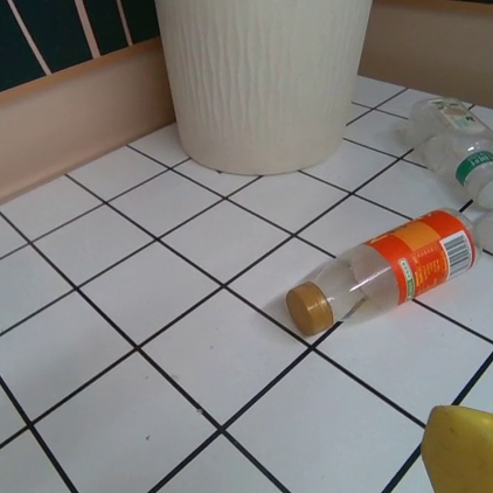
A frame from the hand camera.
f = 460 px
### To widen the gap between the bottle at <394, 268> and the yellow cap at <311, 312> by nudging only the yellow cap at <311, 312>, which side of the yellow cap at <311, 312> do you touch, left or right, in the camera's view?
Right

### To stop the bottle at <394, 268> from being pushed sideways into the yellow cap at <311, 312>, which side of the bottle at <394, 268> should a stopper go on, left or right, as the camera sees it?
Left

